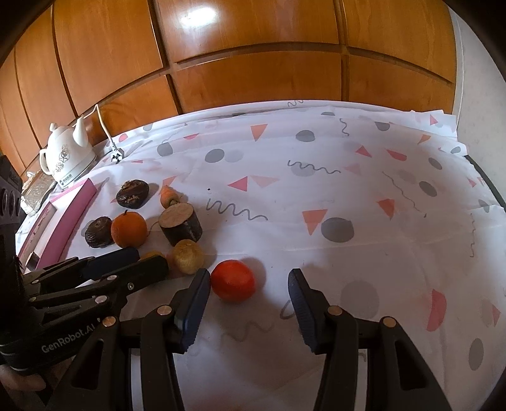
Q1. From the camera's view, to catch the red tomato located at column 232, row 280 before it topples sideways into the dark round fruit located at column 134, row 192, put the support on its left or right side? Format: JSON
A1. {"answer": "left"}

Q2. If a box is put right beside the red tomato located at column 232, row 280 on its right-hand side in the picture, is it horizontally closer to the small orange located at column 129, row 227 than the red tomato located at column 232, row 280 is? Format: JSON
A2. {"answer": "no"}

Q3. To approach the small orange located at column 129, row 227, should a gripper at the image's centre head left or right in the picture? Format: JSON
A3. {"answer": "left"}

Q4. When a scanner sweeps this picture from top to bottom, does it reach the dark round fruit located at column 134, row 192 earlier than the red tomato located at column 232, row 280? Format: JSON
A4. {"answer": "yes"}

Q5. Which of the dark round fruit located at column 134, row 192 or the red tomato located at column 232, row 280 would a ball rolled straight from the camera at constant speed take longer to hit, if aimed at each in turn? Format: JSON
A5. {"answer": "the dark round fruit"}

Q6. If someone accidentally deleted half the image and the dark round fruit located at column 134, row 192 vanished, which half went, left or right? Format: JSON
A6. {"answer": "left"}

